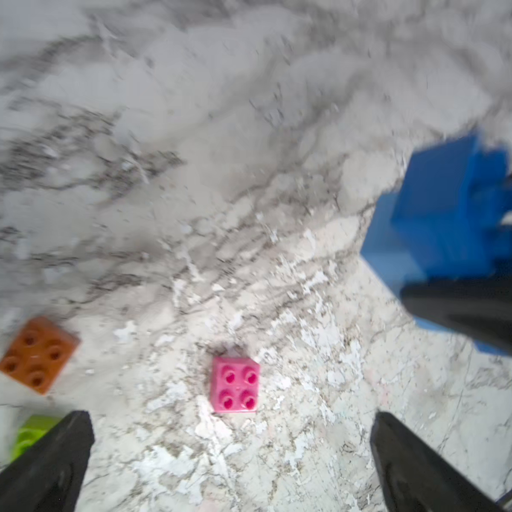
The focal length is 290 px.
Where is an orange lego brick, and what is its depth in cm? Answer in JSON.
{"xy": [41, 349], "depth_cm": 17.2}
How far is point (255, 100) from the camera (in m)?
0.243
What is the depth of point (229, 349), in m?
0.225
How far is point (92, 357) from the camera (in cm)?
19.8
